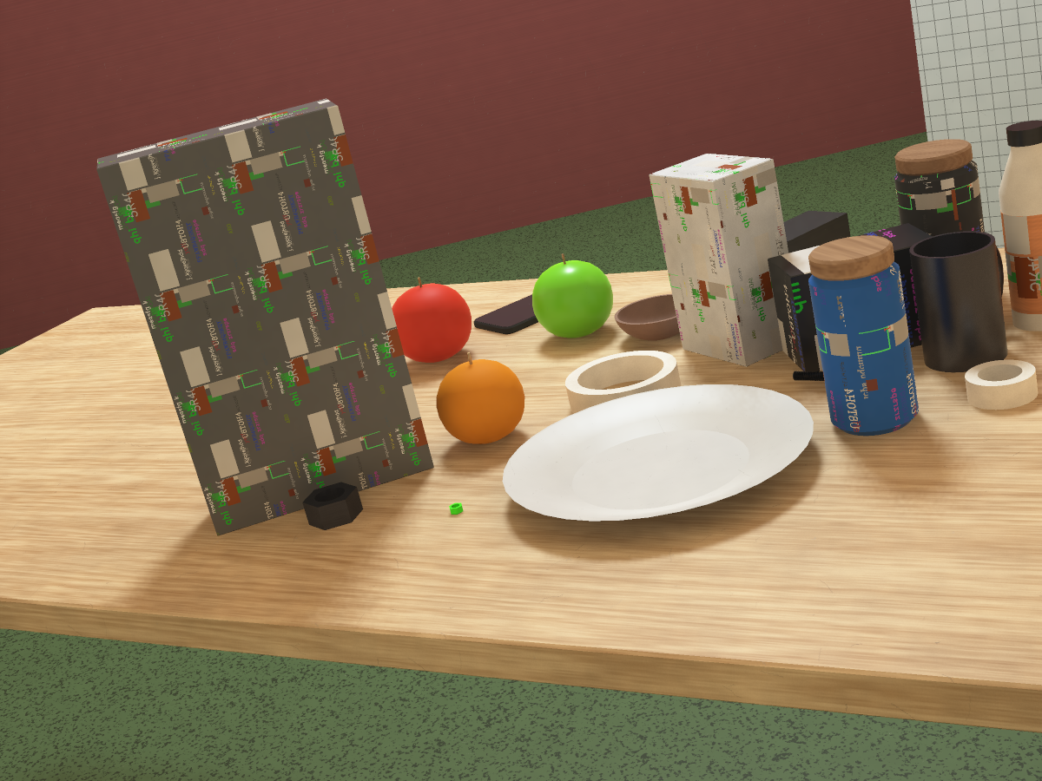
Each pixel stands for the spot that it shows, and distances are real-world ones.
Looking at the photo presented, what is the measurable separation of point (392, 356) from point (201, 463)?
0.174 meters

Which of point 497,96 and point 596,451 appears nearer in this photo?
point 596,451

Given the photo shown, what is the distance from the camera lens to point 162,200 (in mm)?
1071

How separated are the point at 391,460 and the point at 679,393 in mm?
243

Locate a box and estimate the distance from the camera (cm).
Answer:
[722, 253], 121.4 cm

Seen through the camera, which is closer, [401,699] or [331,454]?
[331,454]

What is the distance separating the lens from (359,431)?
45.80 inches

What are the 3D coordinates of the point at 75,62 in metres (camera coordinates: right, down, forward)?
(-1.332, -0.984, 4.280)

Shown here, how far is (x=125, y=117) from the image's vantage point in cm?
434.3

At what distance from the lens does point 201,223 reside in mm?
1083

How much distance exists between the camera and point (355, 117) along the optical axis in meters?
4.389

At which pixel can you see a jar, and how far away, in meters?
(863,335), 1.024 meters

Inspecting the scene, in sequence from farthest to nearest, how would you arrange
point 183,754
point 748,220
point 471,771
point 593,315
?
point 183,754 → point 471,771 → point 593,315 → point 748,220

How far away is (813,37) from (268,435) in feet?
11.861

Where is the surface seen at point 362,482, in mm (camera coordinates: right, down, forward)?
(-130, 75, 1176)

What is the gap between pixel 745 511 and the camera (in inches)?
38.98

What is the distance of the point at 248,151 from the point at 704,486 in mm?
422

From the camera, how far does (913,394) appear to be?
1056 millimetres

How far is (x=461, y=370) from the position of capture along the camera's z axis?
1.194m
